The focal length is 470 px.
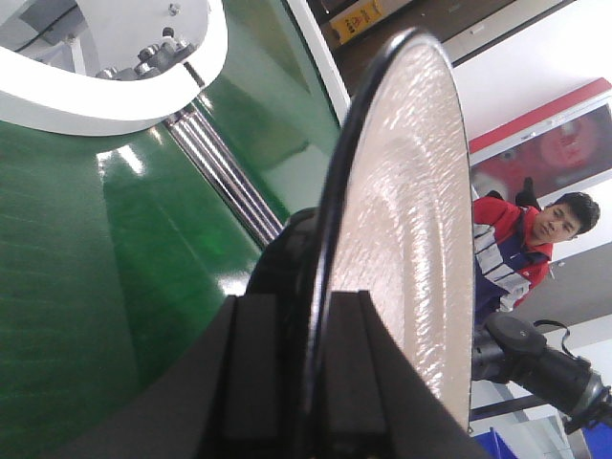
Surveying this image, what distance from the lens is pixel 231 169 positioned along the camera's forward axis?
0.632 meters

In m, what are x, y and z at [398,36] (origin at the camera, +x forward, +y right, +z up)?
(0.135, 0.029, 0.049)

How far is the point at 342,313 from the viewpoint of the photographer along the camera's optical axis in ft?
0.329

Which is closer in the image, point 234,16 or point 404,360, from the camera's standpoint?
point 404,360

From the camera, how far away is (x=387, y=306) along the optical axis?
218mm

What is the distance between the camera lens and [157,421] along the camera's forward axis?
7.2 cm

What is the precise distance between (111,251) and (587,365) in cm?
55.6

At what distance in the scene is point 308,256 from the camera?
98mm

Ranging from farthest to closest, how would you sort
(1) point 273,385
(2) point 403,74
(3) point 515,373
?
(3) point 515,373, (2) point 403,74, (1) point 273,385

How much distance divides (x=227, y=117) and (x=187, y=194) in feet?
0.725

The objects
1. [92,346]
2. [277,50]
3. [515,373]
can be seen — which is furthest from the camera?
[277,50]

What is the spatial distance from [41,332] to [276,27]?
1004 millimetres

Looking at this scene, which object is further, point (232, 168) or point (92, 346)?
point (232, 168)

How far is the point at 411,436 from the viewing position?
0.071m

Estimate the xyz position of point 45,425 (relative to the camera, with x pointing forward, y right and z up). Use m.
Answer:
(0.298, -0.158, -0.137)

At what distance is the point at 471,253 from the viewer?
249mm

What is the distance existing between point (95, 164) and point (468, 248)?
1.103ft

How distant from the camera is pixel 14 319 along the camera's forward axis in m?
0.312

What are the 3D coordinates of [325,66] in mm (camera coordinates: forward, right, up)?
(1186, 75, 358)

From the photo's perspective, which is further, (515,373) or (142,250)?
(515,373)

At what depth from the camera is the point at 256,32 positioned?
1.034 m

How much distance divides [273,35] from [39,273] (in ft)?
3.020

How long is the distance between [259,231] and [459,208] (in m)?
0.412
